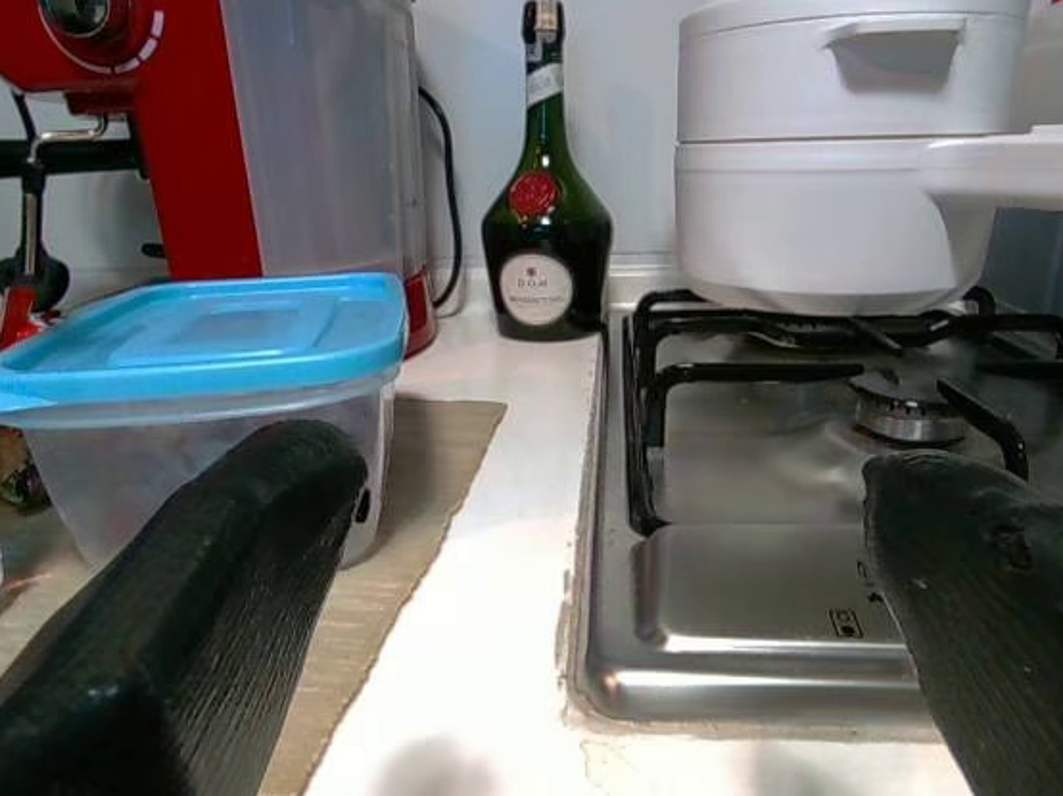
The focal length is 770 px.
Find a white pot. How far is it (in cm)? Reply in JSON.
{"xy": [897, 52], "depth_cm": 37.7}
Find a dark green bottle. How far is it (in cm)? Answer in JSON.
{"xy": [545, 231], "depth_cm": 54.9}
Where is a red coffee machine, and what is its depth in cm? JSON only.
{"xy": [256, 71], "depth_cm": 44.3}
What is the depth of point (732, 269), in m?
0.441
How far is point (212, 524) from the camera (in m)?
0.069
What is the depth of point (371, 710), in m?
0.202
